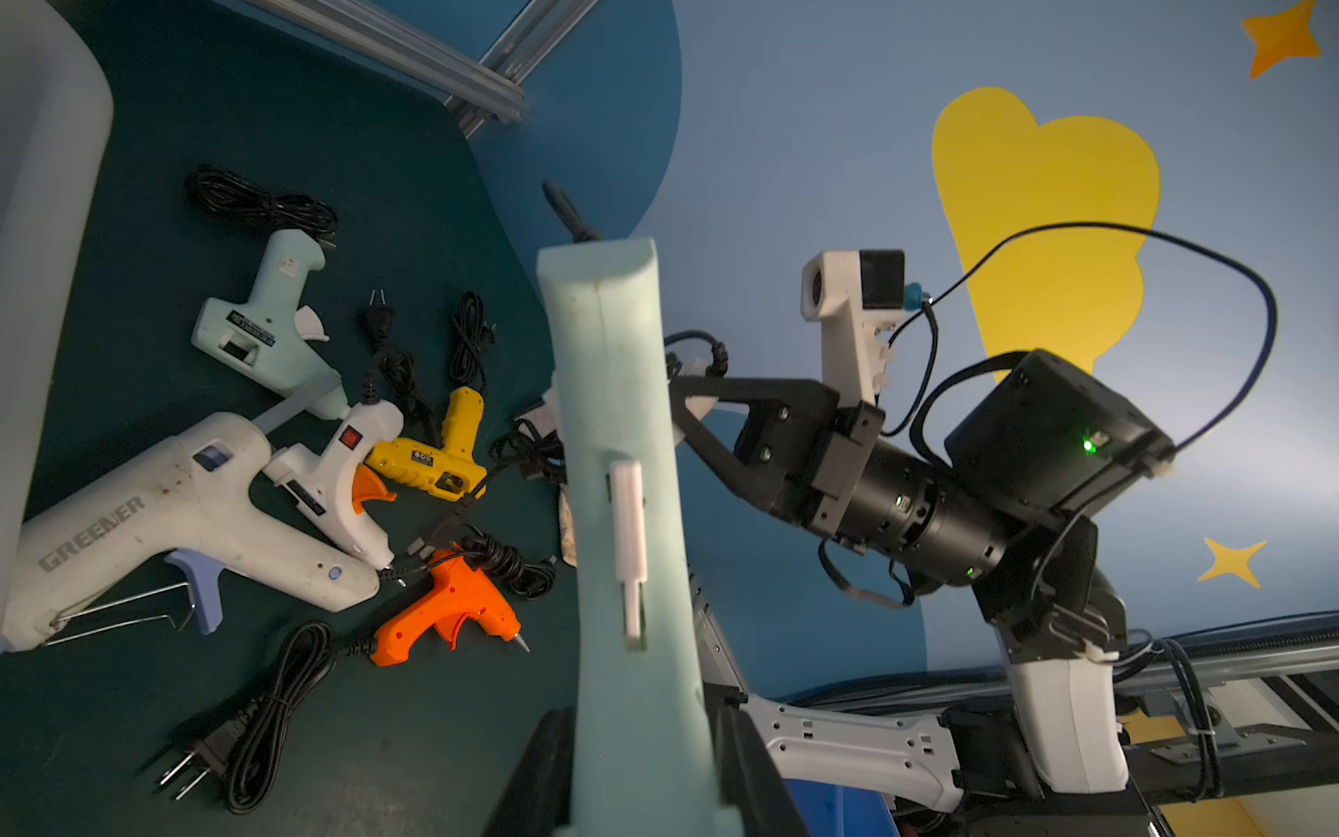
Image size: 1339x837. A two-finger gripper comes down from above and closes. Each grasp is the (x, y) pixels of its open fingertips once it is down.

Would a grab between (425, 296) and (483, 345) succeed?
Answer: No

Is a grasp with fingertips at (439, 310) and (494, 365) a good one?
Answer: Yes

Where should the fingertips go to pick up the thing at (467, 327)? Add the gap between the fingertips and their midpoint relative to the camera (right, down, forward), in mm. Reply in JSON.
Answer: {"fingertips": [[444, 326], [501, 347]], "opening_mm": 76, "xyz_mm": [-210, -118, 525]}

